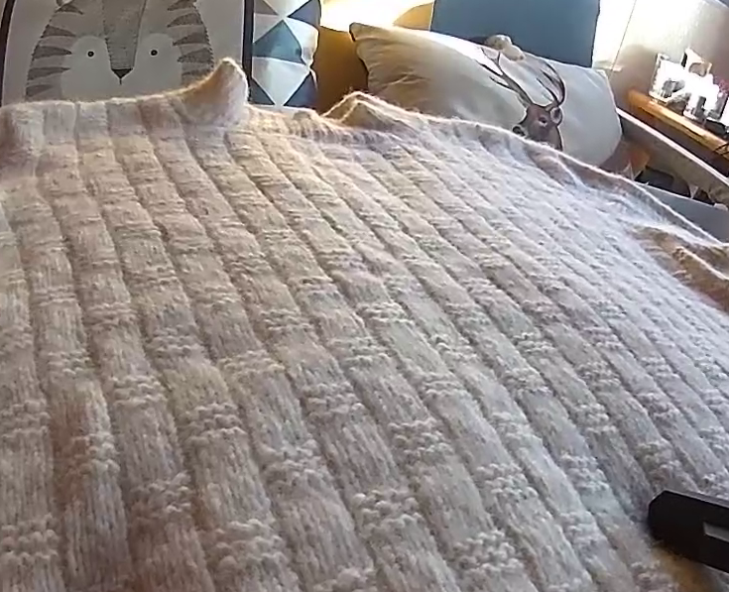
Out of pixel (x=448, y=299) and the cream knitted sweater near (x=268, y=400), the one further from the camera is pixel (x=448, y=299).
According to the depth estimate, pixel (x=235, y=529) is 12.5 cm from the camera.
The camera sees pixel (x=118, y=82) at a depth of 71.7 cm.
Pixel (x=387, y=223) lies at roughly 28.1 cm from the camera.
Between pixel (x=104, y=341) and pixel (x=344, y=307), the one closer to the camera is pixel (x=104, y=341).
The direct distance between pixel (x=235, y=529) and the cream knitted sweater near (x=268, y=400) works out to 4.5 cm.
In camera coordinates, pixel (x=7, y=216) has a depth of 23.6 cm.
